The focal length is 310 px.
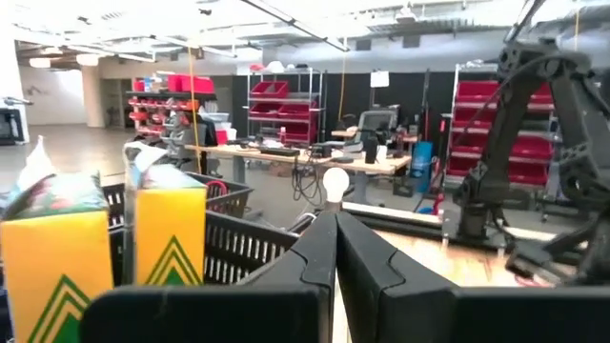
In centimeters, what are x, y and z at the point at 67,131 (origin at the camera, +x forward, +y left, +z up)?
(501.1, 394.0, 71.3)

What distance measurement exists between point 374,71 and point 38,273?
4.90 m

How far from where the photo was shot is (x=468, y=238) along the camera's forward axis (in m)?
0.67

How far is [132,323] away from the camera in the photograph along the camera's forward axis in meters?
0.04

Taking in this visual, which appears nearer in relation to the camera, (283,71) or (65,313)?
(65,313)

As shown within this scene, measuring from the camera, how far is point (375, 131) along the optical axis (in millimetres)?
2466

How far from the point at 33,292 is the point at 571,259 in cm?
79.2

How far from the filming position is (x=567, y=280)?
350 mm

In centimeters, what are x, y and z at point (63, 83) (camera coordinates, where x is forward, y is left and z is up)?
(501.1, 400.4, 149.5)

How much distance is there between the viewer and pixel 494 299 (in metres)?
0.04

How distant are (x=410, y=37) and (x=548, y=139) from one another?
2300 millimetres

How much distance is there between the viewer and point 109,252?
10.2cm

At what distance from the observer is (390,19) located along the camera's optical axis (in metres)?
4.26

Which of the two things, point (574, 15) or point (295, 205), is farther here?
point (574, 15)

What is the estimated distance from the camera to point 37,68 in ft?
16.16

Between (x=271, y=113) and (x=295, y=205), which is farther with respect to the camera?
(x=271, y=113)

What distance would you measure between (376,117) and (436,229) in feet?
7.10
